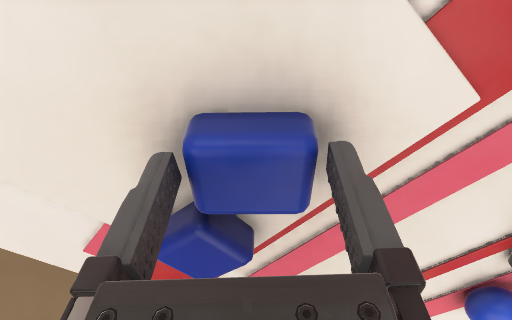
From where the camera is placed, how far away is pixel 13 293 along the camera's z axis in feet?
4.033

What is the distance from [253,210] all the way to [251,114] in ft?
0.154

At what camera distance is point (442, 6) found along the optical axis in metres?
0.107

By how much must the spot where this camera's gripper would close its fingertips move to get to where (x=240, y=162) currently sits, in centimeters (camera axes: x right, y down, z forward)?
(-0.4, 0.1, -1.2)

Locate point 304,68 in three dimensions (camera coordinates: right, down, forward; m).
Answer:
(0.020, -0.038, 0.117)

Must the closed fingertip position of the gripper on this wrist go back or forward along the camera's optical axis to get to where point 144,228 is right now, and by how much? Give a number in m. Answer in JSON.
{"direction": "back", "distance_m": 0.034}

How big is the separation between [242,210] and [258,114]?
48 mm

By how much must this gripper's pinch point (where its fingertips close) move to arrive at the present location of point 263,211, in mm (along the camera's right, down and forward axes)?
(6, 25, 9)

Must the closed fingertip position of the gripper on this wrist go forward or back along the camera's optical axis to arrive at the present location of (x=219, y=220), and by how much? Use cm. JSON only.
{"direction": "forward", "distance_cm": 3.3}

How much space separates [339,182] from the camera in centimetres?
10.6

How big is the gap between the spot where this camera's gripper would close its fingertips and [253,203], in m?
0.021

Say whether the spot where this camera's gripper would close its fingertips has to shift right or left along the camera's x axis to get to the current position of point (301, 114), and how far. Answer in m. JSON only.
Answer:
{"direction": "right", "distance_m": 0.023}

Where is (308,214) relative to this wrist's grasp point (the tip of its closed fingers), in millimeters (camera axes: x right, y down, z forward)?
(36, 35, 52)

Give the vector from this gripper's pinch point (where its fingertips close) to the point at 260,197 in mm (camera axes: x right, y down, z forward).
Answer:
(4, 17, 3)

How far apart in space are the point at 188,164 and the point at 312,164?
5.4 centimetres

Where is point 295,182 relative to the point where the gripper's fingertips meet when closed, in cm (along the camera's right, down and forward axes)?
(2.0, 1.0, -0.4)

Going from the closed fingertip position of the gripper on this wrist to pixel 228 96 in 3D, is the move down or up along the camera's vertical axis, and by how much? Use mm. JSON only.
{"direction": "up", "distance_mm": 28}

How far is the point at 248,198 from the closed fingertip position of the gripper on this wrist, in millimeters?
18

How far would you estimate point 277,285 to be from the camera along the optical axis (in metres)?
0.066

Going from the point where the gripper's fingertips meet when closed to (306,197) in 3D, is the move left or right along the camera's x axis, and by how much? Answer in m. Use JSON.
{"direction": "right", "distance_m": 0.026}
